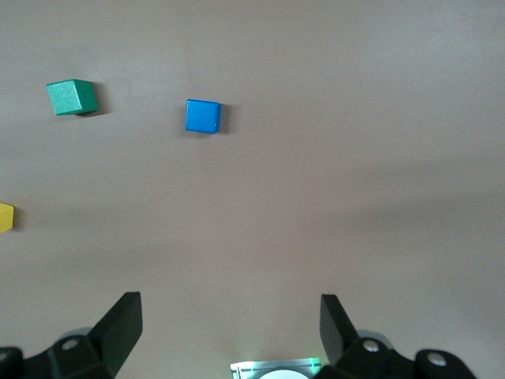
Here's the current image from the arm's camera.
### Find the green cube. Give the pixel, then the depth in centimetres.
(70, 97), 48.5 cm

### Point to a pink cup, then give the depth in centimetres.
Not in view

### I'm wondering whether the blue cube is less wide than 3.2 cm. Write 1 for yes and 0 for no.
0

